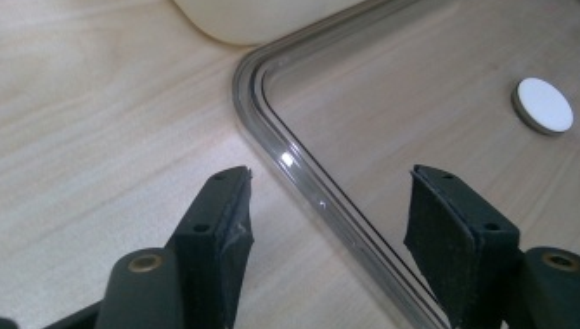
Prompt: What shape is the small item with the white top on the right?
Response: It is round and flat, like a disc.

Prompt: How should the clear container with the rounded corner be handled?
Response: Grip its rim gently and keep it level, since the clear material could crack or scratch if squeezed hard.

Prompt: How much distance separates the camera from the disc seen at <544, 104>? Use a full sentence.
Response: The disc seen at <544, 104> has a depth from the camera of 0.21 m.

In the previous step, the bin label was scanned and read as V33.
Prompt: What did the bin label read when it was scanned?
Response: The bin label read V33.

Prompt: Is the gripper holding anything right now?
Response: No, the jaws are open and nothing is gripped between them.

Prompt: Say the depth of point <97, 54>. Tell me briefly.
Response: Point <97, 54> has a depth from the camera of 0.15 m.

